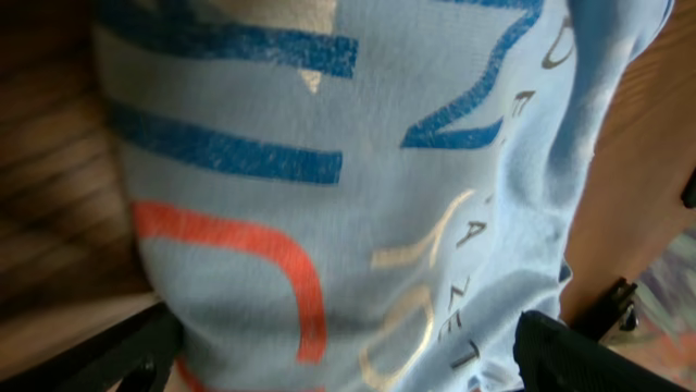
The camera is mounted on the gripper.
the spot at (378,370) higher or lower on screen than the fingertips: lower
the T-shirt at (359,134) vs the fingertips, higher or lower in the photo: higher
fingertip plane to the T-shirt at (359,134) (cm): 1
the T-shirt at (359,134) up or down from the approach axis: up
